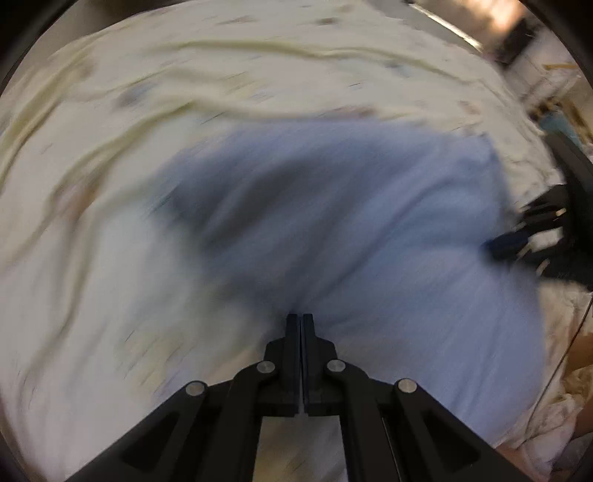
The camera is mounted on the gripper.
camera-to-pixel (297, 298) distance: 5 inches.
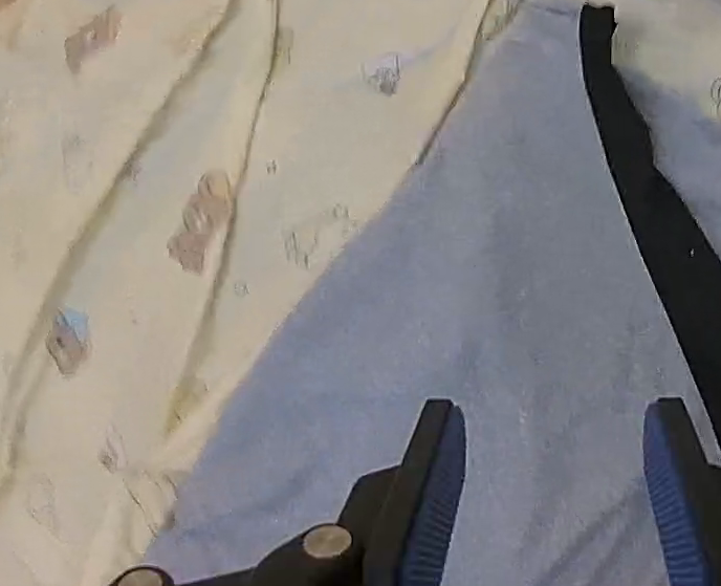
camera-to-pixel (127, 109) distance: 19 inches.
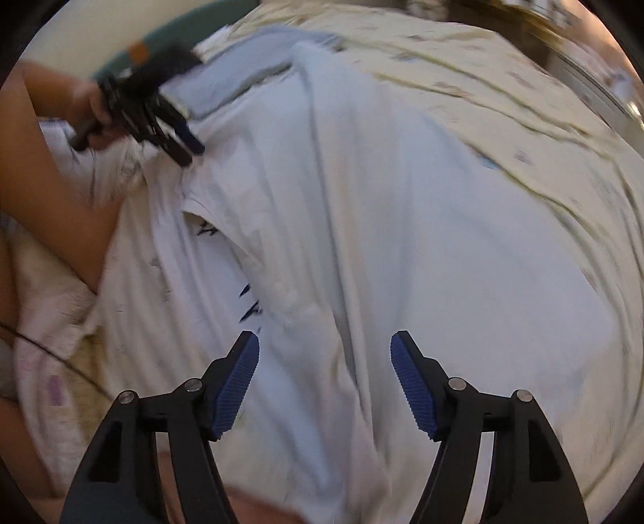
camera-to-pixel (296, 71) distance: 12 inches.
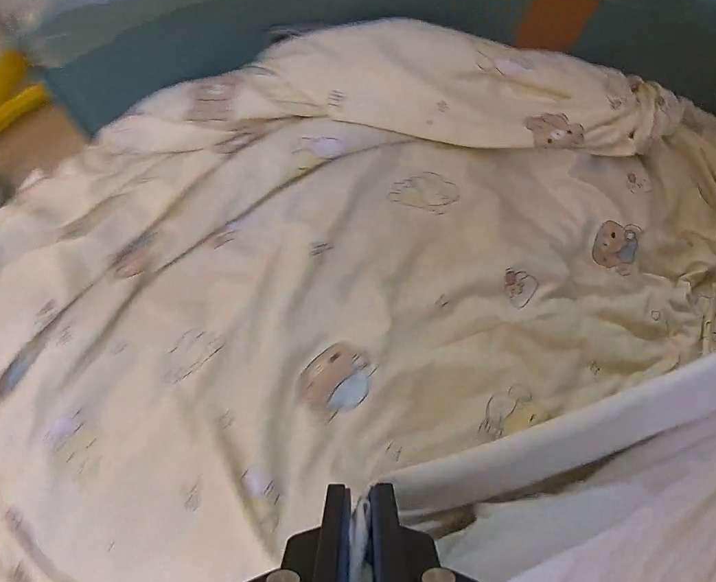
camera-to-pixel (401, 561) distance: 3 inches.
